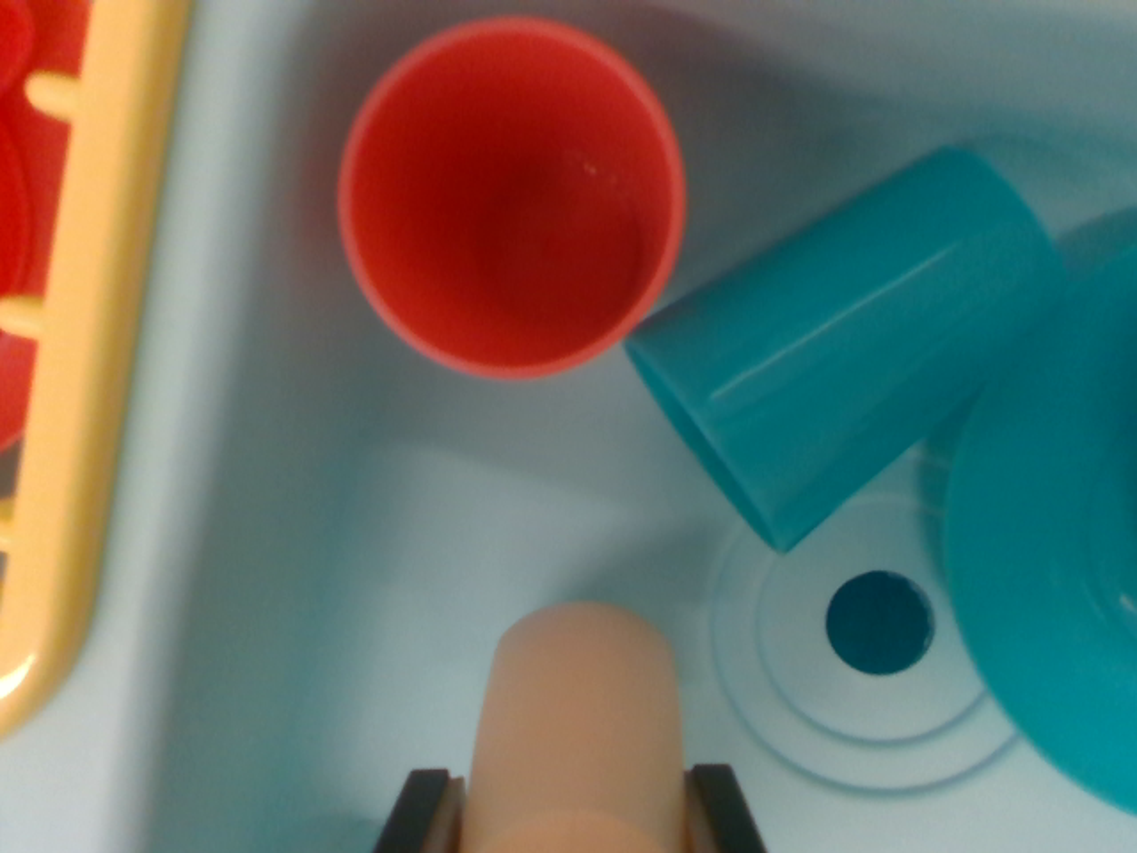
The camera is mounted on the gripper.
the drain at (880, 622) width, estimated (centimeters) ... 1.8
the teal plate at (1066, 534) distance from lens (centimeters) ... 17.4
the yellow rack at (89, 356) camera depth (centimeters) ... 12.1
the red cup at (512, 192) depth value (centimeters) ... 17.8
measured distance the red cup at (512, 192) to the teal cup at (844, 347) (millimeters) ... 60
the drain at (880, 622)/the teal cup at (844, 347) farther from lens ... drain
